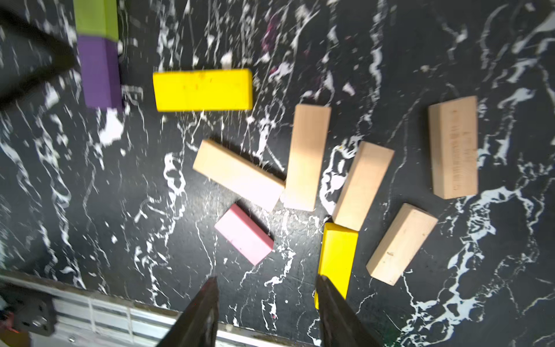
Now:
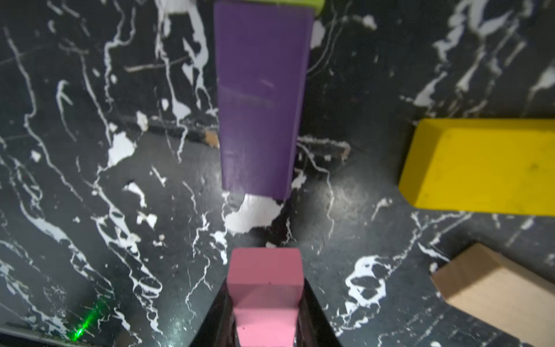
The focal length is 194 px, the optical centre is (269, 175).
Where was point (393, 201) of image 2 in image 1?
[167, 118]
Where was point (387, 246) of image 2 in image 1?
[174, 146]
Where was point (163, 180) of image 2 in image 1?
[71, 113]
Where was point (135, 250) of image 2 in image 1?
[56, 163]
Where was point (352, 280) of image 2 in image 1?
[166, 173]
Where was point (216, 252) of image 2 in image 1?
[97, 161]
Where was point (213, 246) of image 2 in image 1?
[96, 156]
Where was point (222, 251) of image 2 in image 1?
[100, 159]
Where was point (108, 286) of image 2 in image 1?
[39, 198]
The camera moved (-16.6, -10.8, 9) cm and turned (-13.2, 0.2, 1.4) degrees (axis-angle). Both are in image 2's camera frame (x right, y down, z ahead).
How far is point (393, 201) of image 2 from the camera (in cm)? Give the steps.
Match in image 1: (167, 118)
Lens distortion: small
With the camera's turn undone = (167, 118) rotated by (13.2, -0.2, -1.4) degrees = (154, 68)
Parallax in x = 154 - 393 = -239 px
Pixels from centre = 154 - 269 = -115 px
Depth = (focal length * move right - pixels from centre * move ahead) / parallax = (194 * (-16.6) - (-115) * 9) / (-239) = (-3220.4 - (-1035)) / (-239) = -2185.4 / (-239) = 9.1 cm
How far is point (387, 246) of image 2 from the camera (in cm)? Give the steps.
Match in image 1: (174, 146)
Lens distortion: small
With the camera's turn undone = (174, 146) rotated by (13.2, -0.2, -1.4) degrees = (166, 100)
Parallax in x = 166 - 387 = -221 px
Pixels from centre = 166 - 269 = -103 px
Depth = (focal length * move right - pixels from centre * move ahead) / parallax = (194 * (-16.6) - (-103) * 9) / (-221) = (-3220.4 - (-927)) / (-221) = -2293.4 / (-221) = 10.4 cm
